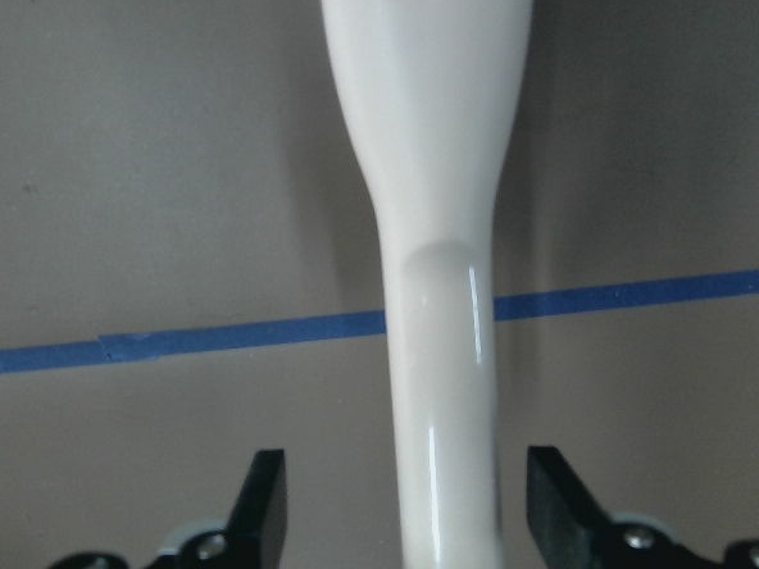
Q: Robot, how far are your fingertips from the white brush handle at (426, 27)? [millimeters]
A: 115
